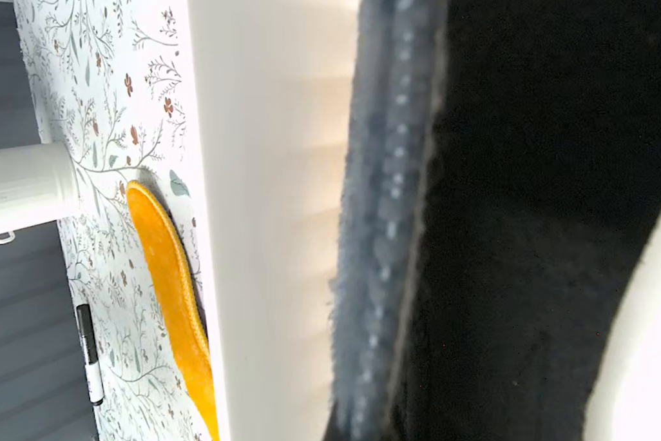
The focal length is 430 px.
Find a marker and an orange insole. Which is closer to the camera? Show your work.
Marker: at (82, 308), depth ≈ 59.5 cm
Orange insole: at (151, 220), depth ≈ 34.5 cm
Compare the depths: 34.5 < 59.5
Answer: orange insole
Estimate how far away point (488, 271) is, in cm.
11.8
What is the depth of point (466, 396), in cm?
13.2
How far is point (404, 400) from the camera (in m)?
0.148
